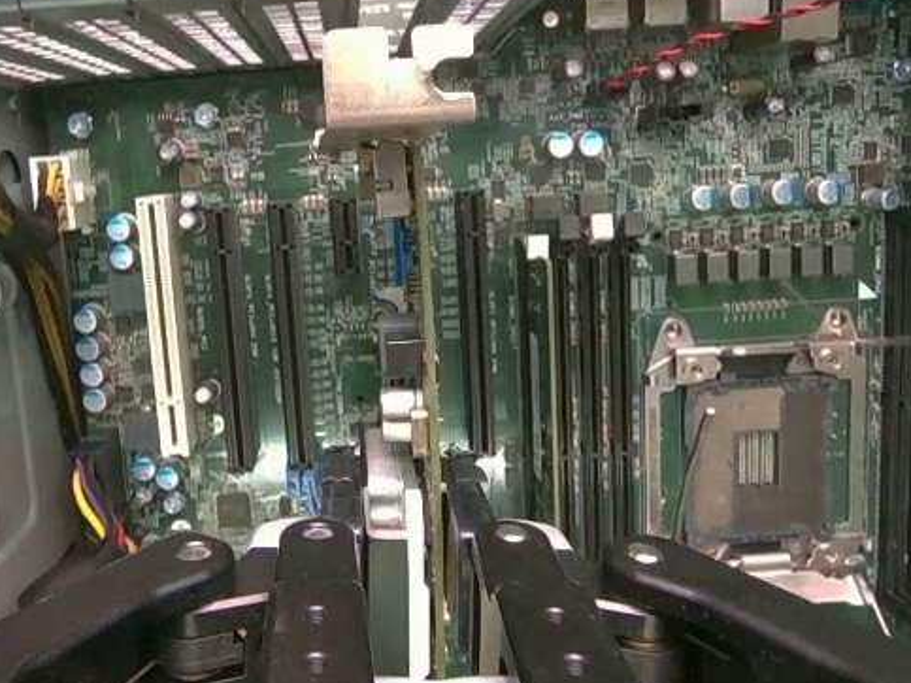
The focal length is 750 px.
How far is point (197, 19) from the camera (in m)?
0.157
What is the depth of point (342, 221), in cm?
23.7
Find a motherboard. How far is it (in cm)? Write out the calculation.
Pixel: (647, 261)
Edges: (73, 317), (885, 265)
Span in the image = sqrt((885 - 73)**2 + (317 - 265)**2) = 814 px
Real span ~ 27.1 cm
Depth = focal length * real span / span in the image = 750 * 27.1 / 814 = 25.0 cm
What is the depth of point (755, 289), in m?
0.248
